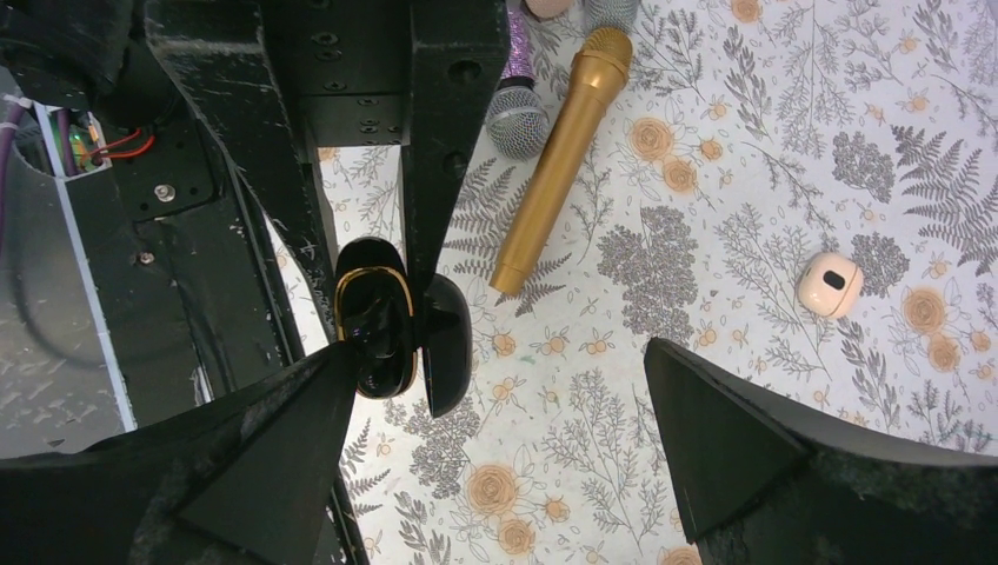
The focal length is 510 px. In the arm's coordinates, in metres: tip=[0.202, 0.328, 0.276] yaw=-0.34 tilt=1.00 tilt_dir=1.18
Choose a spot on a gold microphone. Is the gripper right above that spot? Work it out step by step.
Gold microphone: at (600, 64)
Where the gripper would land: (480, 351)
Gap right in the picture ≈ 0.095 m
Gap up in the picture ≈ 0.227 m
Picture right, in the arm's axes = (cos(yaw), sin(yaw)) = (cos(-0.34), sin(-0.34)) = (0.943, -0.333)
Picture up, in the arm's axes = (-sin(yaw), cos(yaw)) = (0.333, 0.943)
Move = gap right * picture right + gap up * picture up = 0.095 * (0.943, -0.333) + 0.227 * (0.333, 0.943) = (0.165, 0.182) m
Target = tip + move = (0.202, 0.328) + (0.165, 0.182) = (0.367, 0.510) m
Distance to move = sqrt(0.165^2 + 0.182^2) = 0.246 m
Lined up (within 0.02 m)? 0.246 >= 0.02, so no
